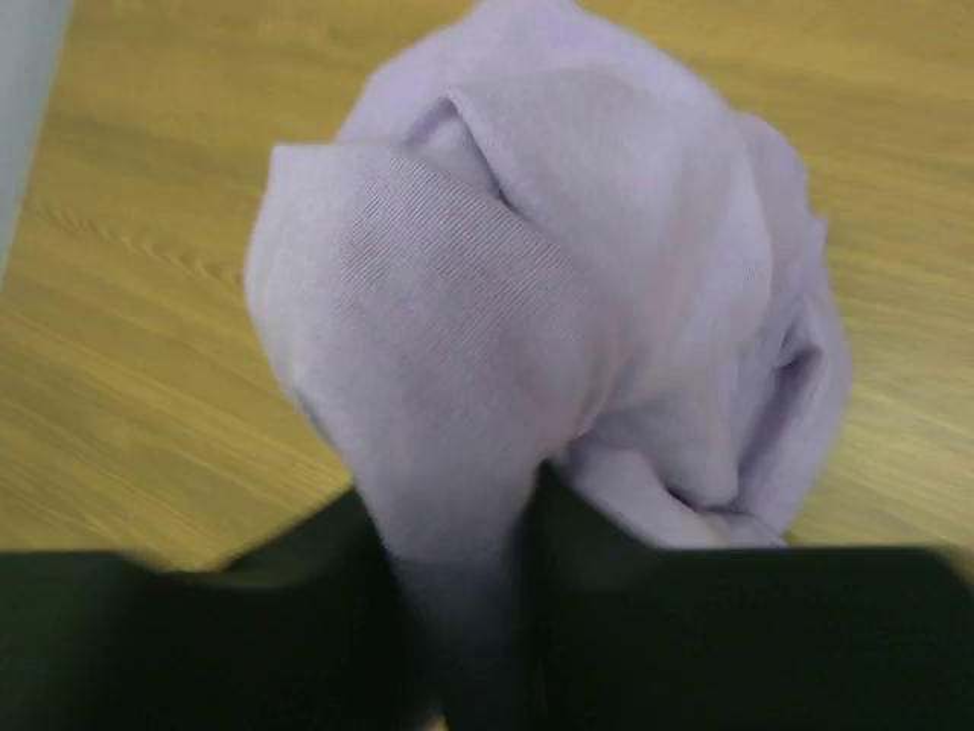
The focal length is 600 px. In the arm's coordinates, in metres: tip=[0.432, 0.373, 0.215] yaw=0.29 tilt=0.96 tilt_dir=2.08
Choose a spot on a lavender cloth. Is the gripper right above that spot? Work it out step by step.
Lavender cloth: pixel (542, 255)
Going straight down, the gripper lands at: (584, 420)
Error right in the picture ≈ 0.032 m, after correcting for the viewing angle (in raw pixels, the point is left of the landing spot)
Error up in the picture ≈ 0.032 m
Picture right, in the arm's axes = (cos(yaw), sin(yaw)) = (cos(0.29), sin(0.29)) = (0.958, 0.286)
Picture up, in the arm's axes = (-sin(yaw), cos(yaw)) = (-0.286, 0.958)
Move = error right × picture right + error up × picture up = 0.032 × (0.958, 0.286) + 0.032 × (-0.286, 0.958) = (0.022, 0.040) m
Target = tip + move = (0.432, 0.373) + (0.022, 0.040) = (0.454, 0.413) m
Length of the move = √(0.022² + 0.040²) = 0.046 m
Lined up (within 0.02 m)? 0.046 ≥ 0.02, so no
